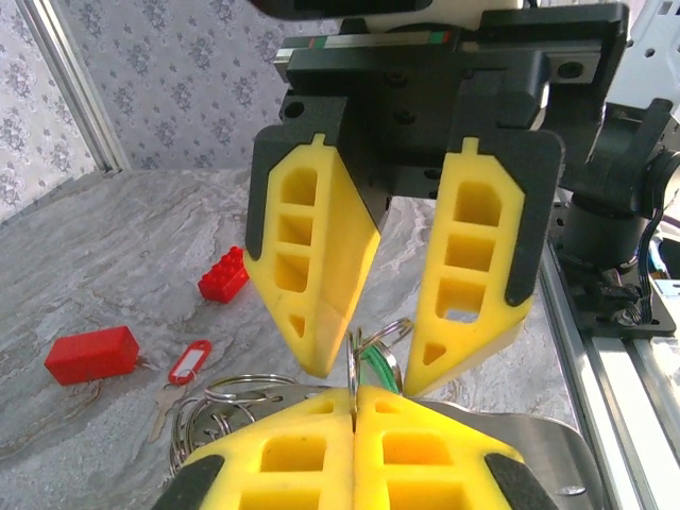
The real-world distance between the surface at 570,377 and the surface at 460,339 is approximately 259mm.
Of the surface at 460,339 and the surface at 595,247, the more remote from the camera is the surface at 595,247.
Looking through the camera, the surface at 106,225 is about 569mm away.
